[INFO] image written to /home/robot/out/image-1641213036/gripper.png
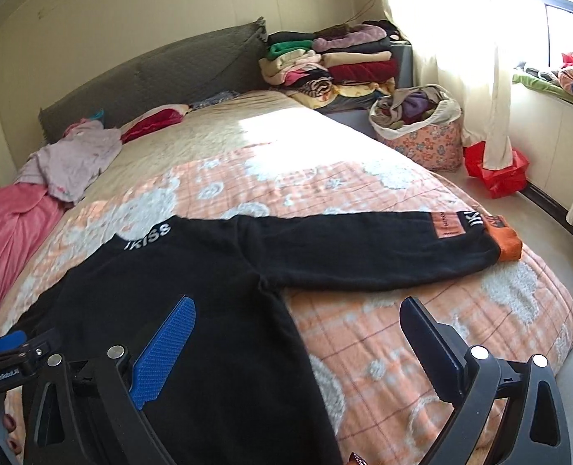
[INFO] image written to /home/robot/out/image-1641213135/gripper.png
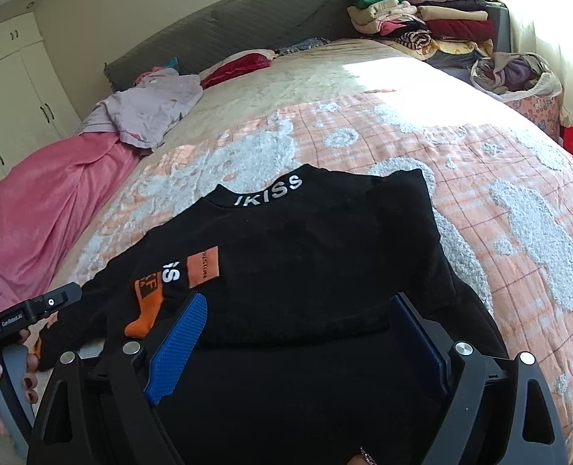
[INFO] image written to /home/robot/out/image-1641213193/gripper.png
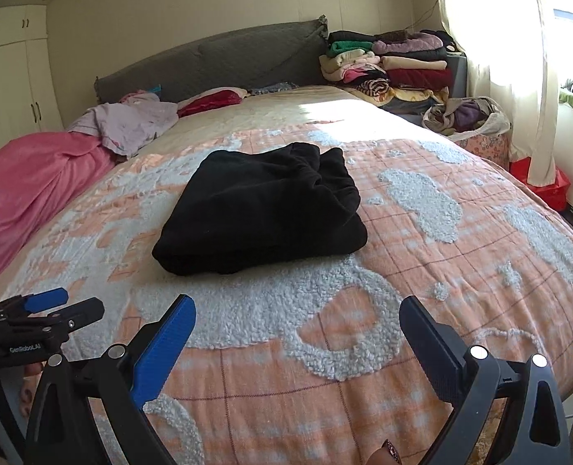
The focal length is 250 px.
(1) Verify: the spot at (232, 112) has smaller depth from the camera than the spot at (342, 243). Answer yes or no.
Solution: no
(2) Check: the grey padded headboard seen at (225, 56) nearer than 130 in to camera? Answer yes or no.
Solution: yes
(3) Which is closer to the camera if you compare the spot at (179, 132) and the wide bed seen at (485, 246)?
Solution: the wide bed seen at (485, 246)
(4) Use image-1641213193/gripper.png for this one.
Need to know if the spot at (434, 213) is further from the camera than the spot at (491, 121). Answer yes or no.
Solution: no
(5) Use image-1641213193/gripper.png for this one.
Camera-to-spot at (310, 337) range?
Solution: about 7.0 in
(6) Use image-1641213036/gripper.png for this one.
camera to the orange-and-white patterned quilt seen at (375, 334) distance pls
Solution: about 8.4 in
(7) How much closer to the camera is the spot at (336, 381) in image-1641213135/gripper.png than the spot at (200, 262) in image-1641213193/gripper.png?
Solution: 3.0 in
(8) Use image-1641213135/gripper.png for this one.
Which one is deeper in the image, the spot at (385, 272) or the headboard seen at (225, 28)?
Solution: the headboard seen at (225, 28)
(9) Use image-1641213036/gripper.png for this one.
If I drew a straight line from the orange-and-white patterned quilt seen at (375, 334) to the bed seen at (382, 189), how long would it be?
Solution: about 10.3 in
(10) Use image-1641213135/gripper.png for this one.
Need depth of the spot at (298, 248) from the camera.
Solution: about 10.1 in
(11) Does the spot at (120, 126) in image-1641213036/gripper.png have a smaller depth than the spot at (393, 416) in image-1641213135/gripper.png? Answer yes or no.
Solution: no
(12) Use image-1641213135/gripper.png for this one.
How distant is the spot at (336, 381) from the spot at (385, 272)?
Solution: about 4.0 in
